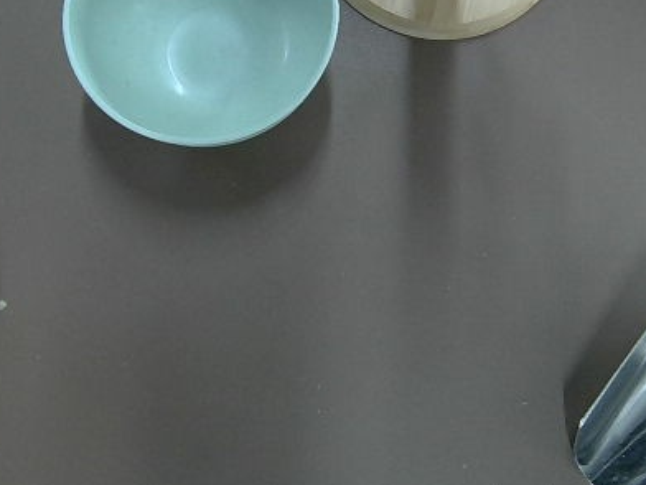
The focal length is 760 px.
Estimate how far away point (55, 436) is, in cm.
38.4
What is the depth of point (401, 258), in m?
0.405
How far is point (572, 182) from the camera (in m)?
0.415
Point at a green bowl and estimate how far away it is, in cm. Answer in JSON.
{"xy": [200, 9], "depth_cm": 42.1}
